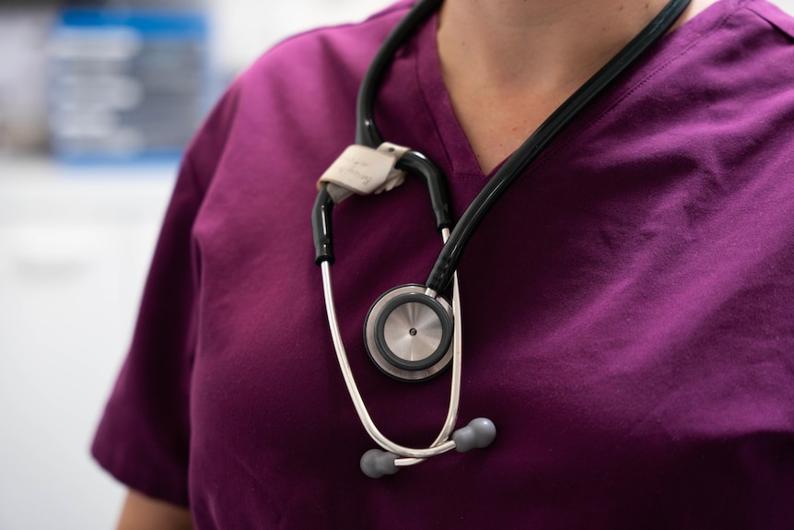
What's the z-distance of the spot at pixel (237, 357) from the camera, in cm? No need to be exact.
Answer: About 58 centimetres.
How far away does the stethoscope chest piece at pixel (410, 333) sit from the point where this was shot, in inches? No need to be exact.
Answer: About 22 inches.
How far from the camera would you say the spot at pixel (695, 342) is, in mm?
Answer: About 511 millimetres.
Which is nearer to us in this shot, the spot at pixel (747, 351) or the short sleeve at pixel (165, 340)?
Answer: The spot at pixel (747, 351).
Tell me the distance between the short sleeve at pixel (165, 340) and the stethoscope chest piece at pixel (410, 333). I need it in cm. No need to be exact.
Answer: About 19 centimetres.
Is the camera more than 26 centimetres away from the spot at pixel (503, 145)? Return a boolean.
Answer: True
